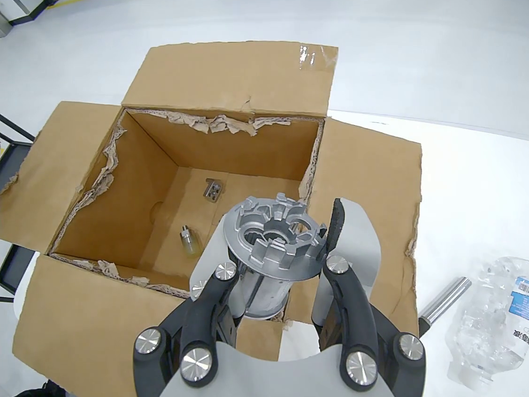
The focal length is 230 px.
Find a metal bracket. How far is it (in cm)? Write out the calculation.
Location: (213, 190)
Endpoints: (210, 201), (215, 179)
Size in pixels = sqrt((215 - 210)^2 + (201 - 179)^2) = 23 px
True size: about 4.2 cm
Distance from the camera = focal length * true size / size in pixels = 230 * 4.2 / 23 = 42.0 cm
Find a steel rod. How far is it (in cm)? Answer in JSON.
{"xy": [443, 297], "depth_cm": 31.7}
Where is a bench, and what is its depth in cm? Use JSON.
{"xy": [516, 197], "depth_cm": 35.8}
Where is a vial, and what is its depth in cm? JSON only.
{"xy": [188, 242], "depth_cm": 38.1}
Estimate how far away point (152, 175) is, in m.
0.393
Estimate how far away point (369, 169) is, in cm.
25.4
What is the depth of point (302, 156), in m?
0.344
